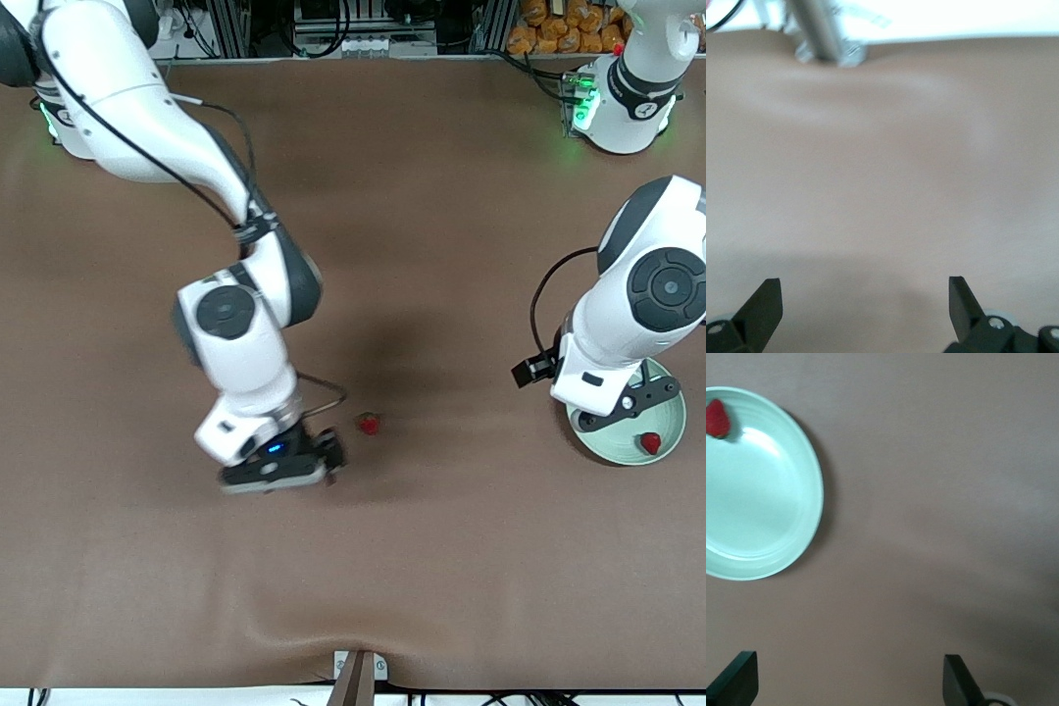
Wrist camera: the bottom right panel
The camera sees the plate at x=729, y=496 at a depth of 352 millimeters.
To reach the plate at x=729, y=496, the hand has to go left.
